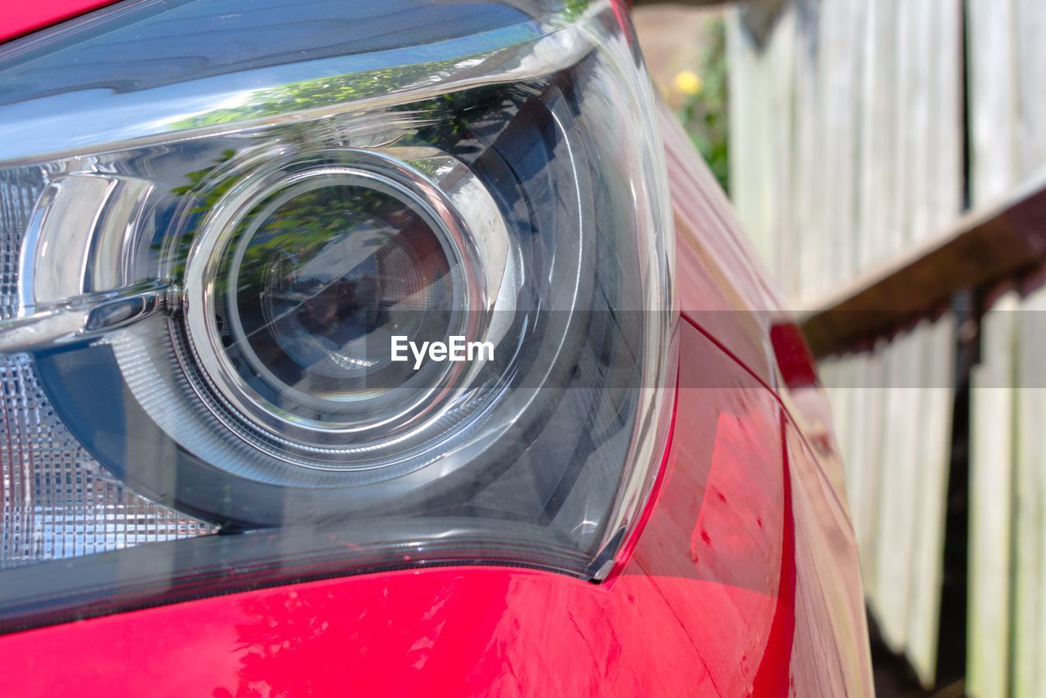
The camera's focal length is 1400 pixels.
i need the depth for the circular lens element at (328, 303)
41.8 cm.
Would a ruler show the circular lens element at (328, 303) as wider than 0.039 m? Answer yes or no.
Yes.
